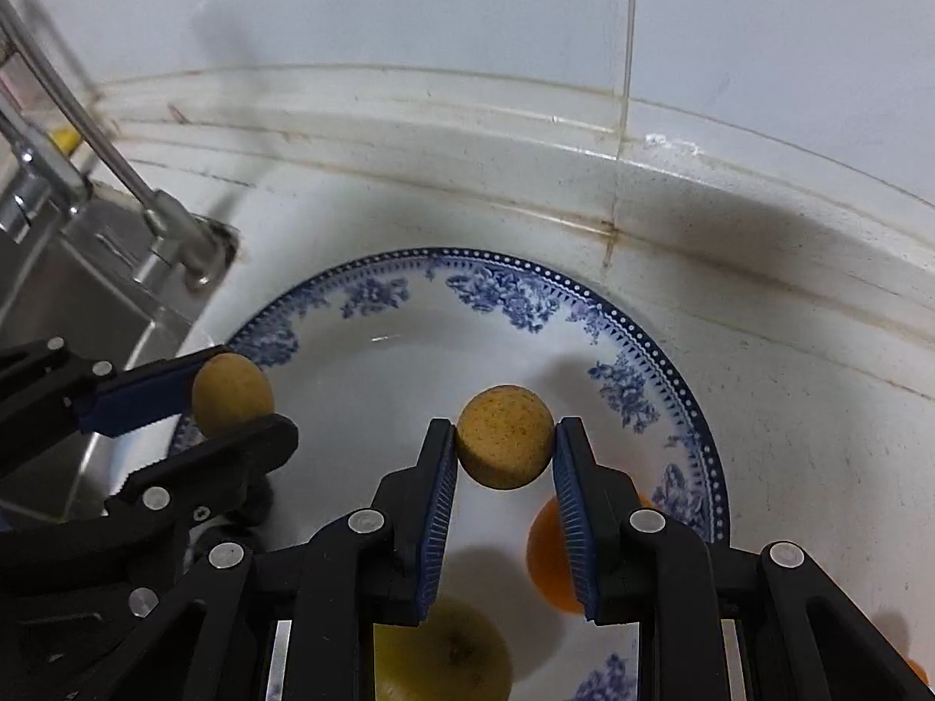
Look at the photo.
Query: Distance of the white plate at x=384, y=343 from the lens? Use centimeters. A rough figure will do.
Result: Approx. 18 cm
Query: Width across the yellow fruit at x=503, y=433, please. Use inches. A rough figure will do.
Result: Approx. 1 in
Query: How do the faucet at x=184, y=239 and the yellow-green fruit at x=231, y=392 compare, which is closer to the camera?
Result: The yellow-green fruit
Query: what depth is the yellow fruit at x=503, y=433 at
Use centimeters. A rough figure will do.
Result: Approx. 11 cm
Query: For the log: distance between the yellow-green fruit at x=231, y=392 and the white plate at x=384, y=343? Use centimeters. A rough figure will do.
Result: Approx. 7 cm
